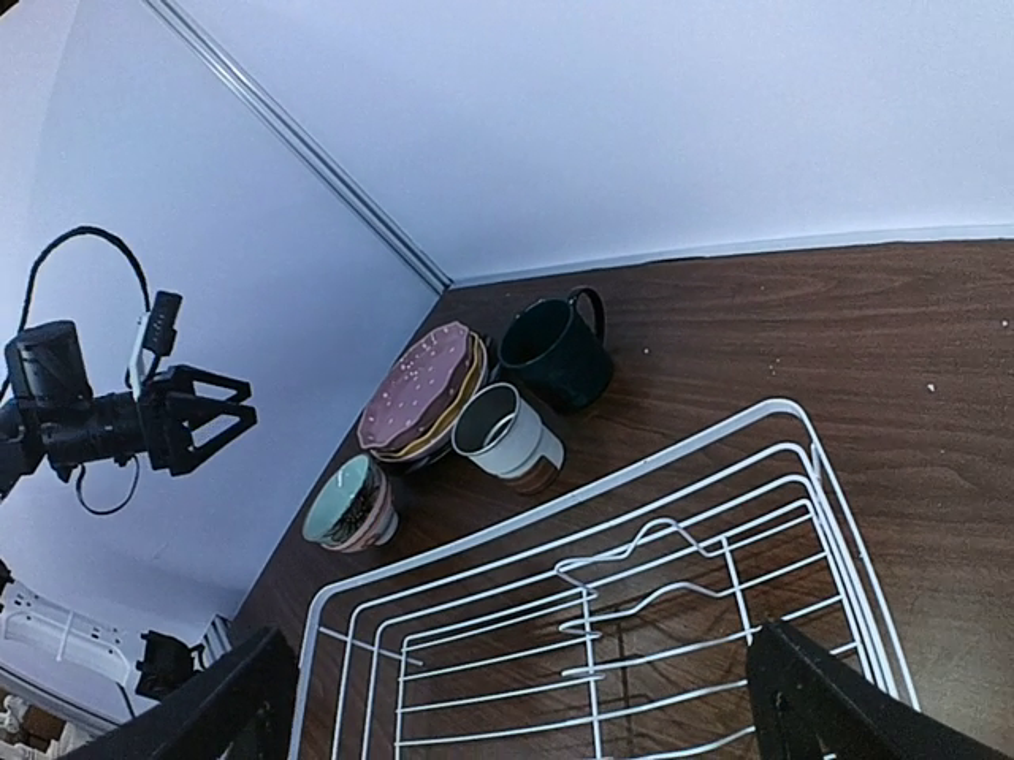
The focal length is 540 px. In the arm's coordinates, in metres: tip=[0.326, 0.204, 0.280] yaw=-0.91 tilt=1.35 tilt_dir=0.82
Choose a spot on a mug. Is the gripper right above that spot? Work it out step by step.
Mug: pixel (558, 372)
Going straight down, the gripper lands at: (792, 756)
Offset right in the image ≈ -0.093 m
Offset up in the image ≈ 0.354 m
Image right, in the arm's axes = (cos(yaw), sin(yaw)) = (cos(-0.91), sin(-0.91)) = (0.614, -0.790)
Image up, in the arm's axes = (-sin(yaw), cos(yaw)) = (0.790, 0.614)
Move = offset right × image right + offset up × image up = -0.093 × (0.614, -0.790) + 0.354 × (0.790, 0.614) = (0.223, 0.291) m
Goal = tip + move = (0.326, 0.204) + (0.223, 0.291) = (0.549, 0.495) m
Length of the move = √(0.223² + 0.291²) = 0.367 m
Lined up (within 0.02 m)? 0.367 ≥ 0.02, so no
